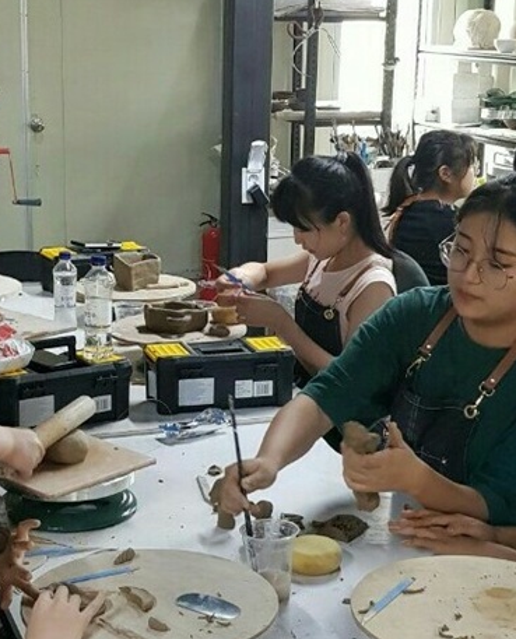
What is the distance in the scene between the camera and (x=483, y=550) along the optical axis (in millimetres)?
1862

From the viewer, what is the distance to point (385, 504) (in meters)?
2.16

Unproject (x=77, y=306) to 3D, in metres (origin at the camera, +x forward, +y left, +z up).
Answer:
(3.56, 0.57, 0.04)

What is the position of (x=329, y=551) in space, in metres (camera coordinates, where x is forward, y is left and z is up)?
(1.87, -0.12, -0.39)

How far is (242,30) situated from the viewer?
4.17m

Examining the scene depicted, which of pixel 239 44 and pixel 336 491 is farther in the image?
pixel 239 44

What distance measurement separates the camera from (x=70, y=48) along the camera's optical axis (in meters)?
5.90

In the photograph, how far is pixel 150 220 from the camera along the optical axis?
6.26 meters

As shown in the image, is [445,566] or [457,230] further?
[457,230]

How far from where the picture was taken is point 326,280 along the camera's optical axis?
10.1 ft

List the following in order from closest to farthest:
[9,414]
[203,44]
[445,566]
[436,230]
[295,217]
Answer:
1. [445,566]
2. [9,414]
3. [295,217]
4. [436,230]
5. [203,44]

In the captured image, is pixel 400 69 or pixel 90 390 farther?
pixel 400 69

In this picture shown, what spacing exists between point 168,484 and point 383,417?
0.46 m

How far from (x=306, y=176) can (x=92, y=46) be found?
11.0 ft

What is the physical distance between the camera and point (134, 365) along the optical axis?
309cm

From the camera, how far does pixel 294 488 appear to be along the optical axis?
2.25 meters

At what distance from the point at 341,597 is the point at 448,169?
228cm

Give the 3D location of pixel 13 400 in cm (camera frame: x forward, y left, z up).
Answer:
(249, 55, -18)

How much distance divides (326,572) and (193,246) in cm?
461

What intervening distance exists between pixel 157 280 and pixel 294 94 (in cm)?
255

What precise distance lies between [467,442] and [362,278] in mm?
990

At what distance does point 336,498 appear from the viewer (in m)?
2.20

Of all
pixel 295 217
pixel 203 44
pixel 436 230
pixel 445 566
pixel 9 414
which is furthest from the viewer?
pixel 203 44
